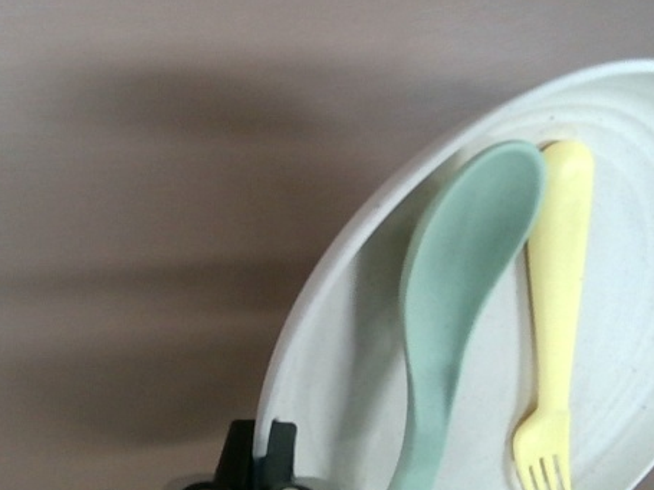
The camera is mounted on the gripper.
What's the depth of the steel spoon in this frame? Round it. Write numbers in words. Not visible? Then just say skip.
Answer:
skip
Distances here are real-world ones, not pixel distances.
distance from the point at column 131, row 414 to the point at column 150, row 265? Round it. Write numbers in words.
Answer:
Three inches.
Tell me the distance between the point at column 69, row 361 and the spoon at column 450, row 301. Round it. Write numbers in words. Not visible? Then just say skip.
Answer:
Eight inches.
